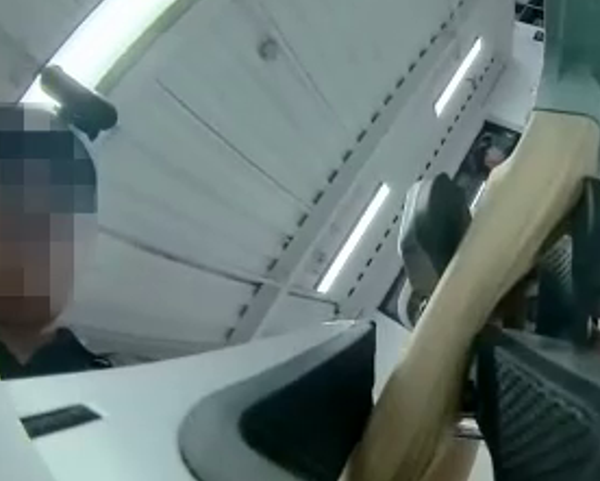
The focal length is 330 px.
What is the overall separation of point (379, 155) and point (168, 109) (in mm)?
1917

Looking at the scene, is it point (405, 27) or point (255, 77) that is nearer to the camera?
point (255, 77)

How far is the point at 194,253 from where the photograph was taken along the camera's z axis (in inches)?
91.35

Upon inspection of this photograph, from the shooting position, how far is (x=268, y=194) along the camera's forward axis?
2.510 meters

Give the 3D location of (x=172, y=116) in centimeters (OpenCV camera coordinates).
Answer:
(-69.8, -60.9, 172.2)

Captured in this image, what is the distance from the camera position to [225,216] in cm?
233.7

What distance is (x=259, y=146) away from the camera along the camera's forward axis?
221.7cm

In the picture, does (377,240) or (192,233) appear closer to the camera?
(192,233)

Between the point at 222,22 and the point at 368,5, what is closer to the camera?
the point at 222,22

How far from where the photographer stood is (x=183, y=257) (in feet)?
7.454

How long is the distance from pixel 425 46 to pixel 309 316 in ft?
10.468

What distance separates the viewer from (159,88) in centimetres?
159.1

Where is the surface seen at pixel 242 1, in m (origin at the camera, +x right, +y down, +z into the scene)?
(-0.404, -1.232, 1.551)

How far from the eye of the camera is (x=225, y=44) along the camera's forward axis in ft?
5.437

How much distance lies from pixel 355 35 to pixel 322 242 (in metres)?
1.878

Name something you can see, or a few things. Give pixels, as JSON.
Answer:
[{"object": "handle", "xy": [453, 314]}]

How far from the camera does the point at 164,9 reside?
3.506 feet

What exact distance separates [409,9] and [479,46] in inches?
46.58
